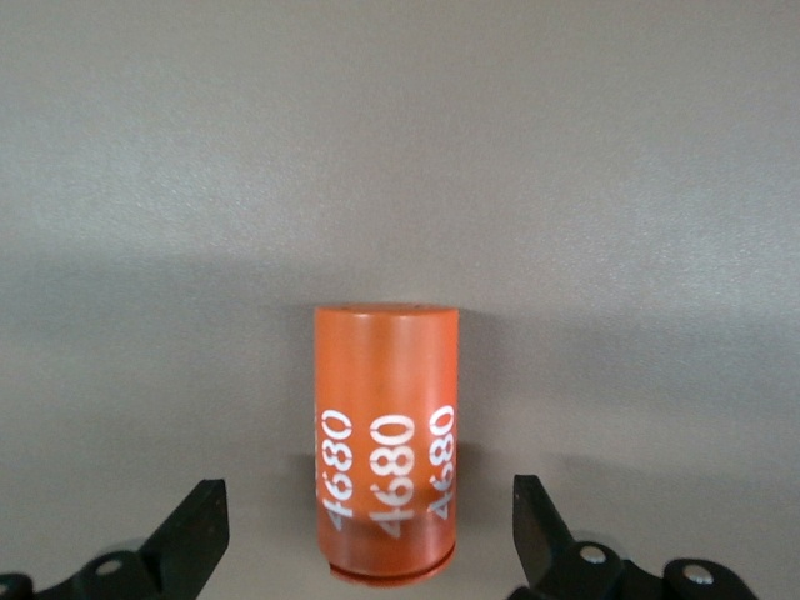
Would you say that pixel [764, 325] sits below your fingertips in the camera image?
No.
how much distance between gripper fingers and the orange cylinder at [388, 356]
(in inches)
2.1 inches.
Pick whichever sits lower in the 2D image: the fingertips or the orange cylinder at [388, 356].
The fingertips.
